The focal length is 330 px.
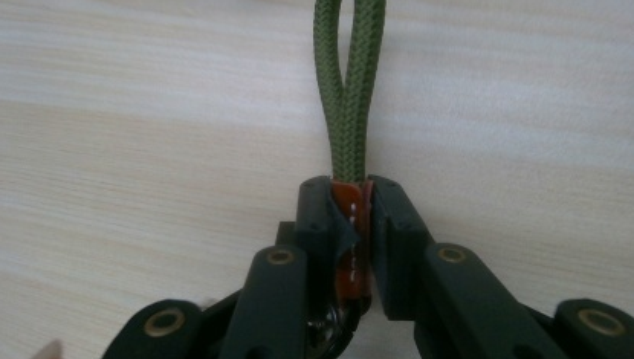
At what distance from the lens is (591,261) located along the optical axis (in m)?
0.10

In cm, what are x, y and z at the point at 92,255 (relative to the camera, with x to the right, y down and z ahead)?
(-10.3, 3.5, 15.1)

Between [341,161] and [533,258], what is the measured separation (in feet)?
0.24

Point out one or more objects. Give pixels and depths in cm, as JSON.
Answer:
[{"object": "brown leather strap", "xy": [350, 197], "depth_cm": 8.8}]

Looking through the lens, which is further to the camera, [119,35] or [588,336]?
[119,35]

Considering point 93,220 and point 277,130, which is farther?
point 93,220

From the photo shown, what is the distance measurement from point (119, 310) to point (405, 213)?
13.8 centimetres

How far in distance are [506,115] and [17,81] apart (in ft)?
0.72

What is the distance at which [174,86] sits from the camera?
14.3 cm

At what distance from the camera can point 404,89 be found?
0.12 meters

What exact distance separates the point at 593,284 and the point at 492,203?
0.126ft

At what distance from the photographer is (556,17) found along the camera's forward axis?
0.11 meters

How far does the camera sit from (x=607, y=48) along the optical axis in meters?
0.10

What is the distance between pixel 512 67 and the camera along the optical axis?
111 millimetres

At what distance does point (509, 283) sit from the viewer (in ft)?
0.36

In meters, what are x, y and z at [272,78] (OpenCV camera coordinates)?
(-0.018, -0.040, 0.132)

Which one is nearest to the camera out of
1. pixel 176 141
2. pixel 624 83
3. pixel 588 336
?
pixel 588 336

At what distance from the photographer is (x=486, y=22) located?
0.11 metres
